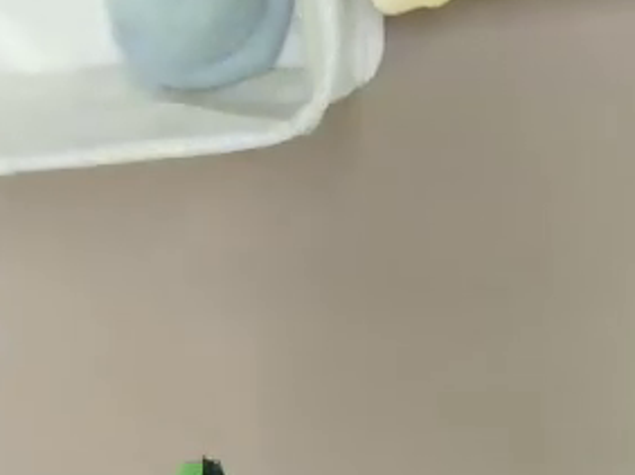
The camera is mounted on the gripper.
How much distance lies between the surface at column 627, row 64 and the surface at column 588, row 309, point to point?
13.9 centimetres
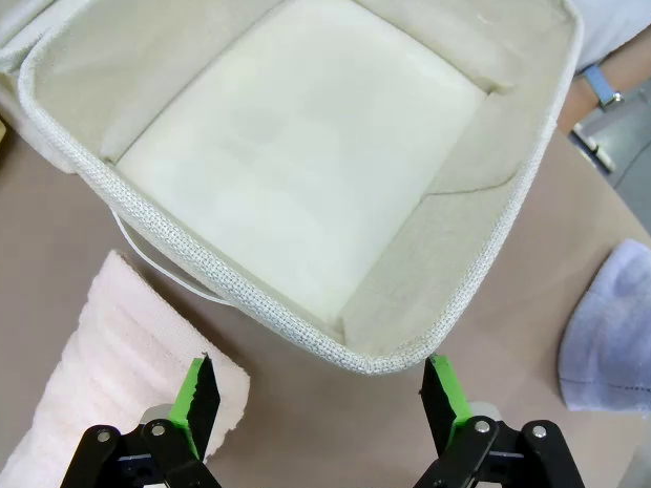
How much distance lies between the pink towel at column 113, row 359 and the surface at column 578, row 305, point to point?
35.2 centimetres
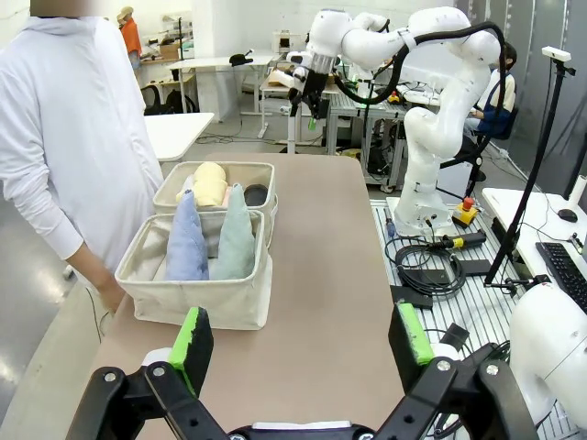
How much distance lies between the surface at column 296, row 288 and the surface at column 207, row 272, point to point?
19.4 centimetres
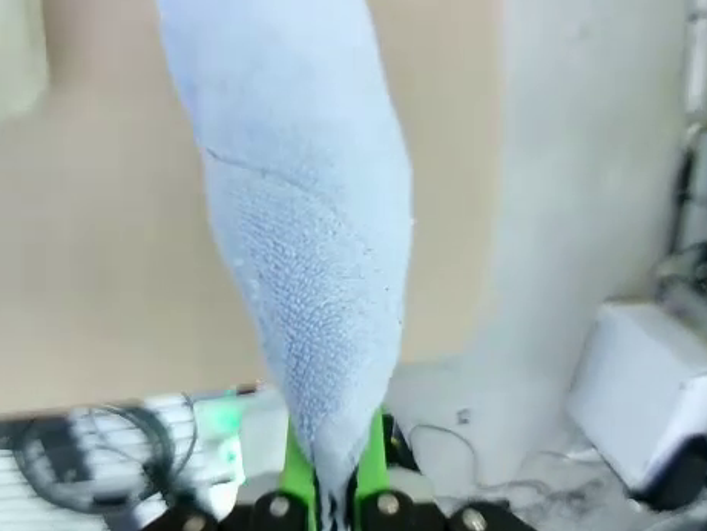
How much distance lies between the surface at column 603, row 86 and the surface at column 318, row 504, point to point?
166.4 centimetres
